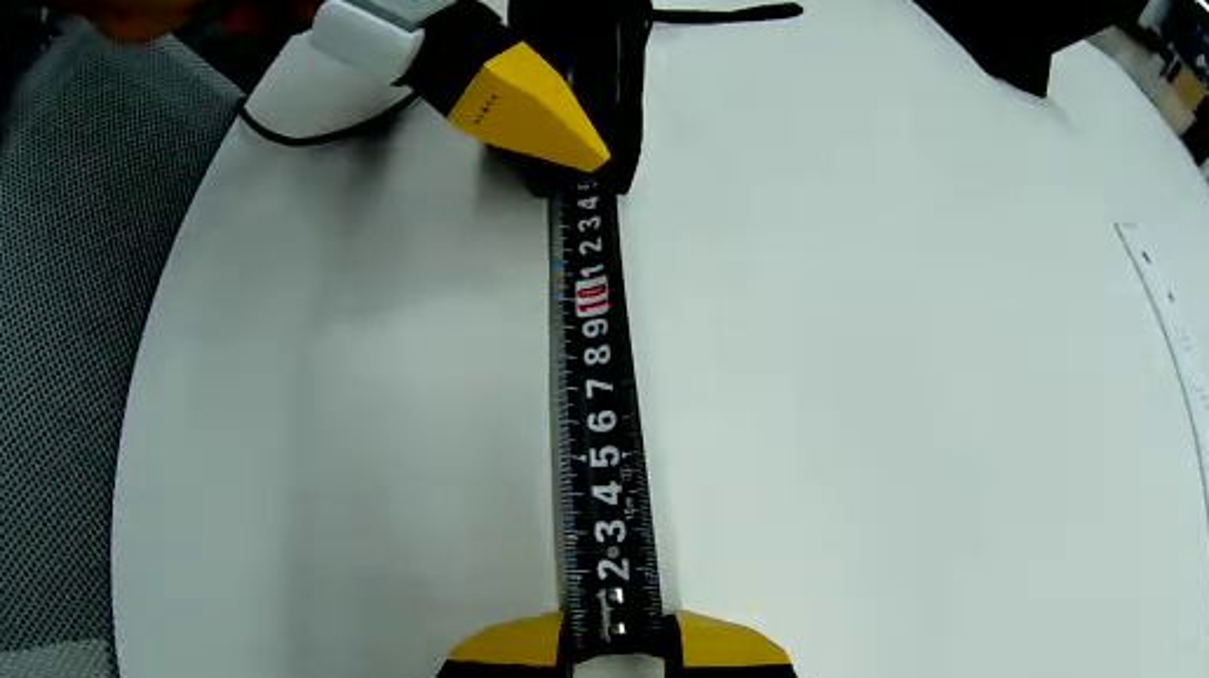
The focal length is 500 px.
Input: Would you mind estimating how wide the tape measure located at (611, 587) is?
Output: Close to 2.1 cm.
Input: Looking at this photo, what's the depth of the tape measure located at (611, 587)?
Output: About 11.0 cm.
